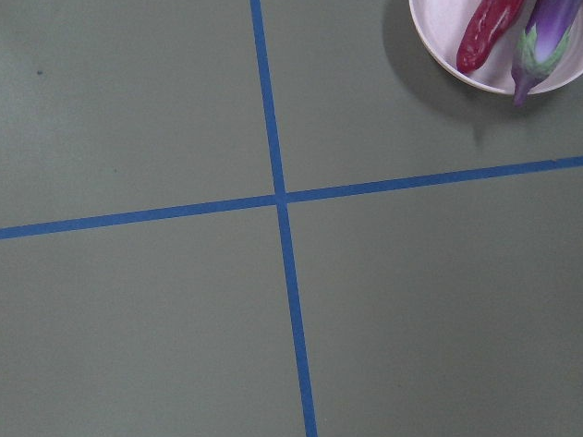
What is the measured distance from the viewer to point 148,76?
1.371 feet

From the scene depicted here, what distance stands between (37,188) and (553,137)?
50.0 centimetres

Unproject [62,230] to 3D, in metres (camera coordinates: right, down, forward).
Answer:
(-0.214, 0.011, 0.399)

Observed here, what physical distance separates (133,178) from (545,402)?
1.427 feet

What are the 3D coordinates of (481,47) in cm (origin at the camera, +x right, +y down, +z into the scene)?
(17.6, -15.8, 39.7)

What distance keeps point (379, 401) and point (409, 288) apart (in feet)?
0.347

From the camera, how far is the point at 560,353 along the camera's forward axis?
1.301ft

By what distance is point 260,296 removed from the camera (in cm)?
39.6

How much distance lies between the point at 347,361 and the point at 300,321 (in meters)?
0.056

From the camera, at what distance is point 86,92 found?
1.360 ft

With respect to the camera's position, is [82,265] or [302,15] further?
[302,15]

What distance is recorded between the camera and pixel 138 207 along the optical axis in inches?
15.87

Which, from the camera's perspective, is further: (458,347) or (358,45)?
(358,45)

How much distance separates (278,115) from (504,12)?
23.0 centimetres

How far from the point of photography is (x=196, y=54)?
421mm

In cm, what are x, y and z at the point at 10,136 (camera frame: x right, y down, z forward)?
(-26.9, -7.9, 40.8)

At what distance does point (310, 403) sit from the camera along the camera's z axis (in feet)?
1.270

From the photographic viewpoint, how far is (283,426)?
384 mm

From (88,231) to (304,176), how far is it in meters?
0.209

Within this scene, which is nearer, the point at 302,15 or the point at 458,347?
the point at 458,347

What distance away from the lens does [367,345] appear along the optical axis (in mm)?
394
